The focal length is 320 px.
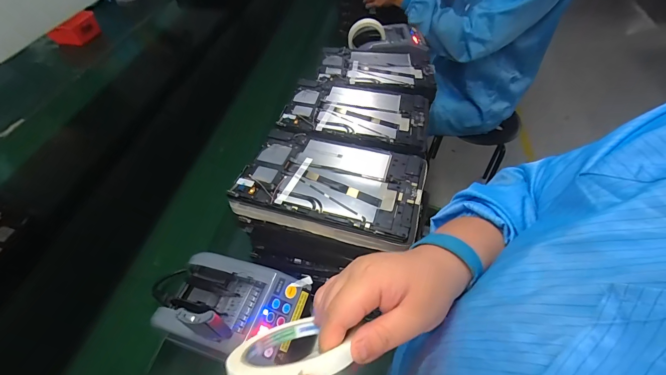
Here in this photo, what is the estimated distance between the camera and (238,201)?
0.413m

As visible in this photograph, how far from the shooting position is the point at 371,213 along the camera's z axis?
1.287 ft

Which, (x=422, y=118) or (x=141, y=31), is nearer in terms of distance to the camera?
(x=422, y=118)

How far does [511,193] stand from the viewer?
0.299 metres

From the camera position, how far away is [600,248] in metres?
0.172

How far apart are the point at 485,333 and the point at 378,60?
0.627 metres

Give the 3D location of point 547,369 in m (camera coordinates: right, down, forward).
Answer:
(0.107, 0.091, 0.159)

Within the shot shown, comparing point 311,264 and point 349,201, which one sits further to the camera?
point 311,264

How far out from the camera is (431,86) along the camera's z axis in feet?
2.060

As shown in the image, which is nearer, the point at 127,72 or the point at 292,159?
the point at 292,159

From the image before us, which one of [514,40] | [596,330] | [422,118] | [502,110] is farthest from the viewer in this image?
[502,110]

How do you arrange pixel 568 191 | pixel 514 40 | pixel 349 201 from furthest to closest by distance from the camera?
pixel 514 40, pixel 349 201, pixel 568 191

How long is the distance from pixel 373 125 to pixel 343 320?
1.246 feet

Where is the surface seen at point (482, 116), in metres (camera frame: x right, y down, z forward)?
(0.534, -0.253, 1.131)

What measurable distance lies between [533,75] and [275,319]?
1.175m

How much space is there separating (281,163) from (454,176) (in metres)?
1.457

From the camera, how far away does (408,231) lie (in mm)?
373

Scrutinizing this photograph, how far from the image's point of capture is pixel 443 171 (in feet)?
5.664

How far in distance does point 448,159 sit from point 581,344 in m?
1.645

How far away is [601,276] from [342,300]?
0.469 feet

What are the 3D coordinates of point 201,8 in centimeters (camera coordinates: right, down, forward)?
(-56.9, -77.6, 137.5)

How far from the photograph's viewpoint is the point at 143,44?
1.337m

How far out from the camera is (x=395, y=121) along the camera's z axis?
53.7cm
